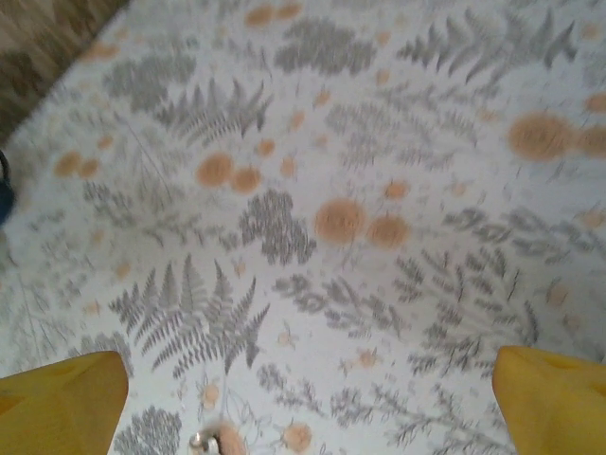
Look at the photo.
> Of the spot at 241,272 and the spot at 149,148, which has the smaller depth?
spot at 241,272
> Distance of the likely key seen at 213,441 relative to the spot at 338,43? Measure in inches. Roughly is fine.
16
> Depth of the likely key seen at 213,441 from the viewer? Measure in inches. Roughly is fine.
10
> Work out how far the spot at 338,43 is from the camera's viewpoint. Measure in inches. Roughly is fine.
16
